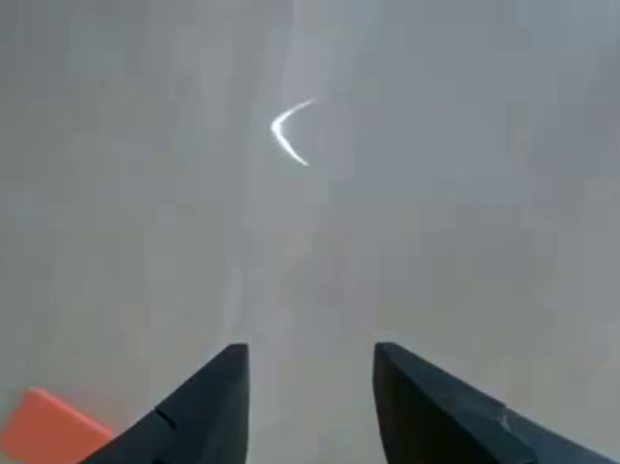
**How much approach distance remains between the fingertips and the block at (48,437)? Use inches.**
4.0 in

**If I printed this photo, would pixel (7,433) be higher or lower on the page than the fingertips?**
lower

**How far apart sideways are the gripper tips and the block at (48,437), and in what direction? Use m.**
0.114 m left

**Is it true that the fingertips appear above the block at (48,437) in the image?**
yes

